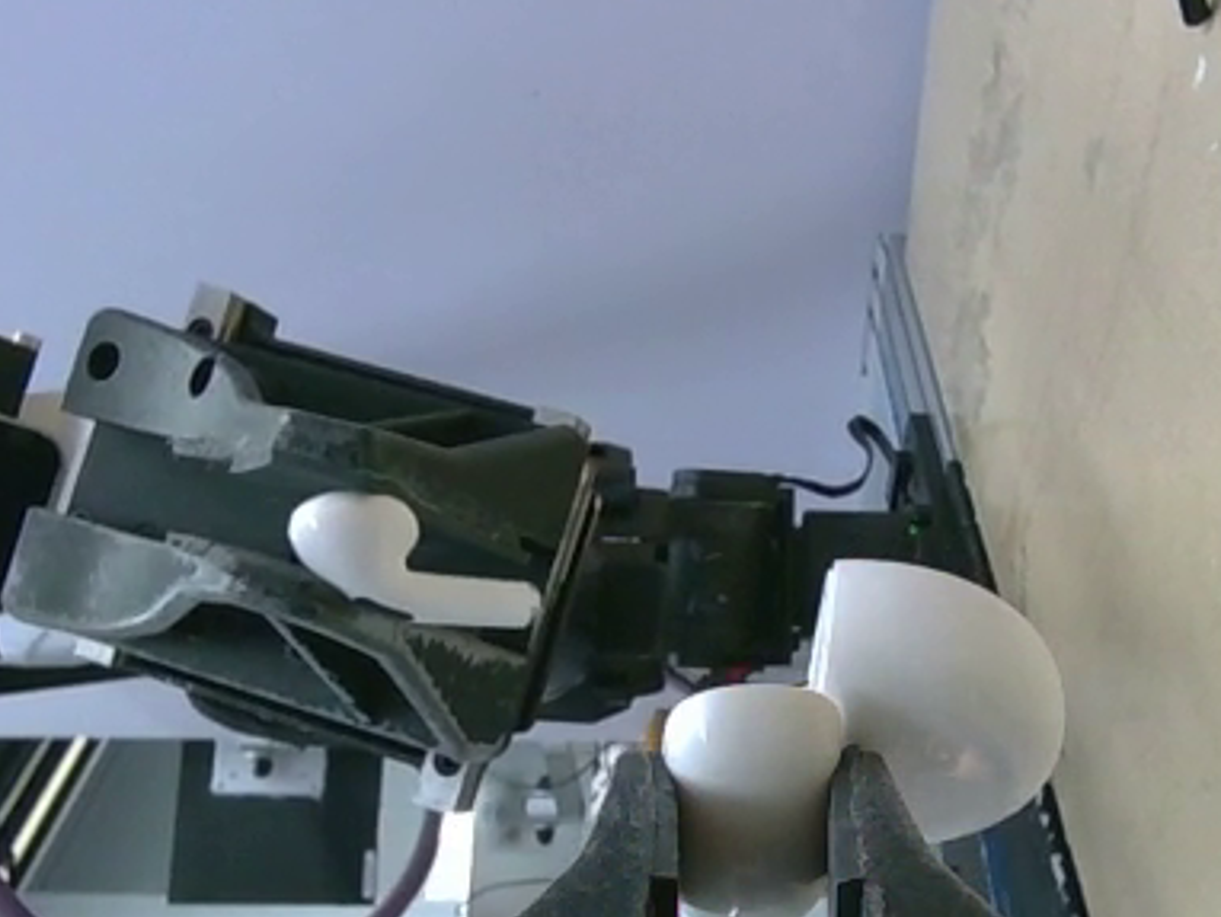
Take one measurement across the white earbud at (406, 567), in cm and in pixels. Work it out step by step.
Physical size ≈ 3.1 cm
Opposite edges: (301, 504), (506, 627)
Size in the image = sqrt((506 - 301)^2 + (627 - 504)^2) = 239 px
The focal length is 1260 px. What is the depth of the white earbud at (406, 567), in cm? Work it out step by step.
Depth = focal length * physical size / size in the image = 1260 * 3.1 / 239 = 16.3 cm
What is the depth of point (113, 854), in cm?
342.1
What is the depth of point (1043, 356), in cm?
44.4
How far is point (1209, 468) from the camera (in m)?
0.294
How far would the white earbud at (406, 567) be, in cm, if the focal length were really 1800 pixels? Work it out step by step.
Depth = focal length * physical size / size in the image = 1800 * 3.1 / 239 = 23.3 cm
